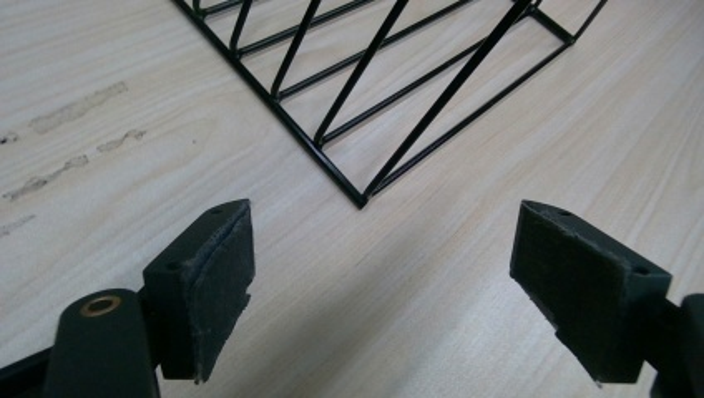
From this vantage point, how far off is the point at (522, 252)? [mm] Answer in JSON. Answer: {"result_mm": 92}
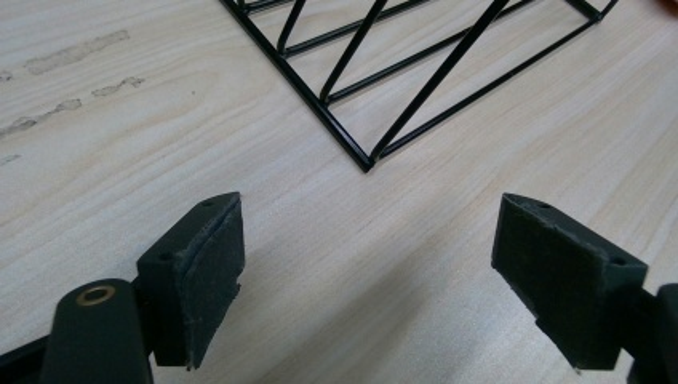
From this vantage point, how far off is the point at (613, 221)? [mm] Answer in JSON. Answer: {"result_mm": 149}
